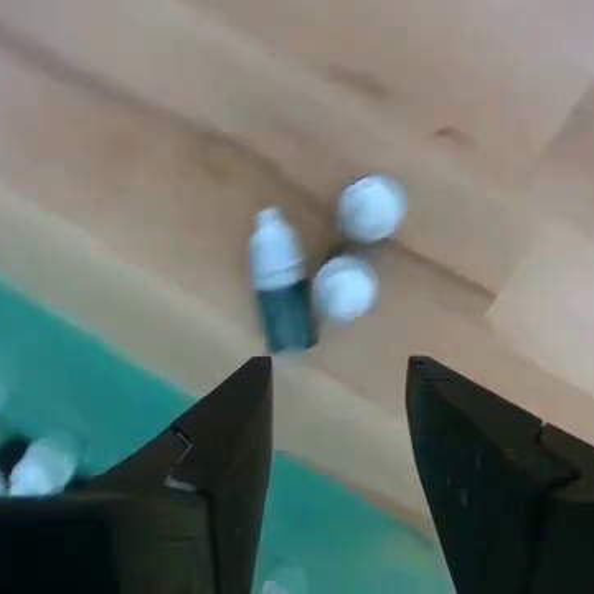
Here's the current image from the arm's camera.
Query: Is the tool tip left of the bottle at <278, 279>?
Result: No.
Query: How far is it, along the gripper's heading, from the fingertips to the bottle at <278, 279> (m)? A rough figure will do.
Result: About 0.07 m.
